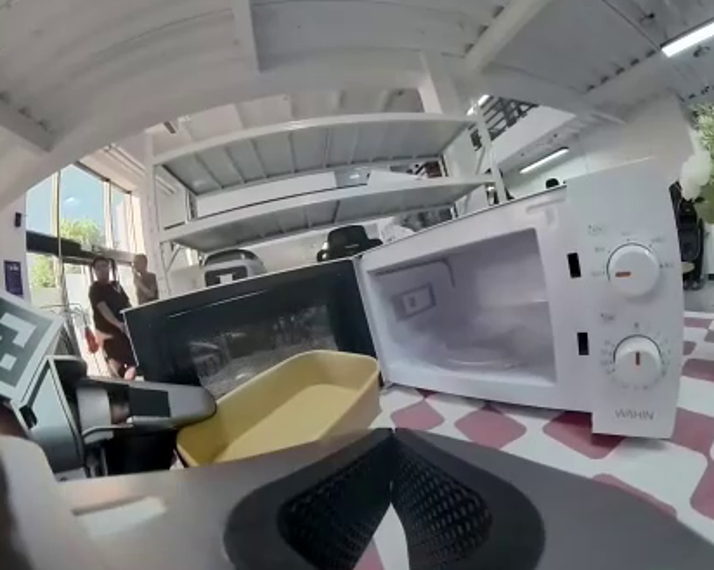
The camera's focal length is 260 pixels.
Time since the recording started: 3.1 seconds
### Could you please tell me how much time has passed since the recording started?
3.1 seconds have passed since the recording started.

### Who's closer to the camera, the surface at x=531, y=343 or the surface at x=472, y=515? Return JSON.
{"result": "surface at x=472, y=515"}

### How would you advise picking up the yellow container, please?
Grip its side wall gently and keep it level.

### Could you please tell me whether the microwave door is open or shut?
It is open.

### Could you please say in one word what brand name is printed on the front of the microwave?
WAHIN

### The point located at x=288, y=399 — depth? (in mm) Return JSON.
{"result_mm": 252}

